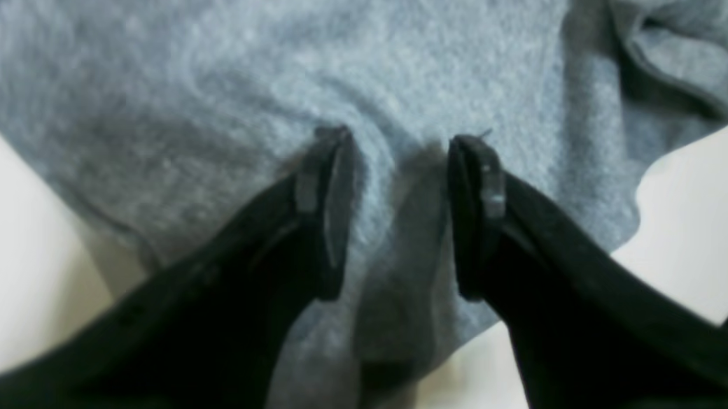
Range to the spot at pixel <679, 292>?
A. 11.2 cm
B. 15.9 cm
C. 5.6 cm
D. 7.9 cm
B
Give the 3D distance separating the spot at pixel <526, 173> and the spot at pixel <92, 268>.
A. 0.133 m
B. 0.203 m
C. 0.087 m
A
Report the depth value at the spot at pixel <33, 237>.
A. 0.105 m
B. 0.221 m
A
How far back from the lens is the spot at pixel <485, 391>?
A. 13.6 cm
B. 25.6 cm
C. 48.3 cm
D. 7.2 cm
A
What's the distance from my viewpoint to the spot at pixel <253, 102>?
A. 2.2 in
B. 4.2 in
B
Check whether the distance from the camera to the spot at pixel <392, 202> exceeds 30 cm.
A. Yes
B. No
B
